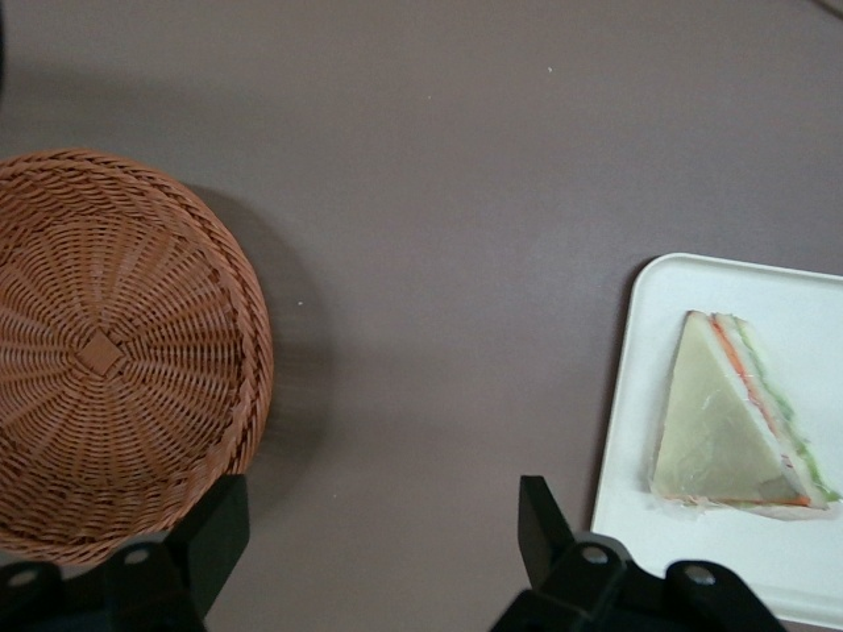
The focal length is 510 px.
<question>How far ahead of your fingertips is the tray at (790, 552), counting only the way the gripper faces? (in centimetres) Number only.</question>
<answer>20.4</answer>
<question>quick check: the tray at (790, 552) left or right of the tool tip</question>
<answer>right</answer>
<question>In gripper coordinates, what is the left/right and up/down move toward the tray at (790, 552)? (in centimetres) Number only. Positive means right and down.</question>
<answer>(29.6, 16.1)</answer>
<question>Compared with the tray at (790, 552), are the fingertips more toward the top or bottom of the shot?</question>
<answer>top</answer>
